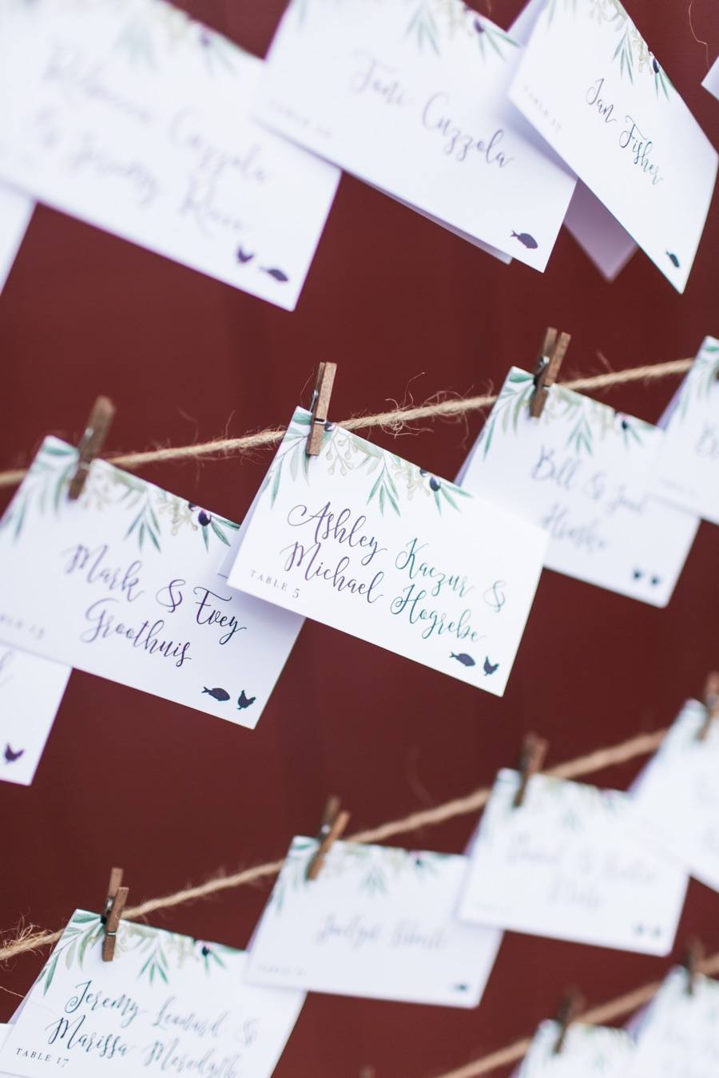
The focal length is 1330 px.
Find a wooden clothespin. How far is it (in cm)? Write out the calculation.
Position in the image: (92, 443)
Edge pixels: (71, 501), (108, 397)
Size in pixels = sqrt((108 - 71)**2 + (501 - 397)**2) = 110 px
Actual size ~ 3.0 cm
Depth = focal length * actual size / size in pixels = 1330 * 3.0 / 110 = 36.3 cm
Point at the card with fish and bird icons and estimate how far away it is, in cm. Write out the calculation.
Position in the image: (391, 555)
Edge pixels: (261, 490), (524, 622)
Size in pixels = sqrt((524 - 261)**2 + (622 - 490)**2) = 294 px
Actual size ~ 9.2 cm
Depth = focal length * actual size / size in pixels = 1330 * 9.2 / 294 = 41.6 cm
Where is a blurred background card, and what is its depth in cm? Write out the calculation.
Position in the image: (372, 927)
Edge pixels: (262, 914), (499, 942)
Size in pixels = sqrt((499 - 262)**2 + (942 - 914)**2) = 239 px
Actual size ~ 8.6 cm
Depth = focal length * actual size / size in pixels = 1330 * 8.6 / 239 = 47.9 cm
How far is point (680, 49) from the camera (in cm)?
45.1
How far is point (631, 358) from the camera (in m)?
0.473
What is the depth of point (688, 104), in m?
0.456
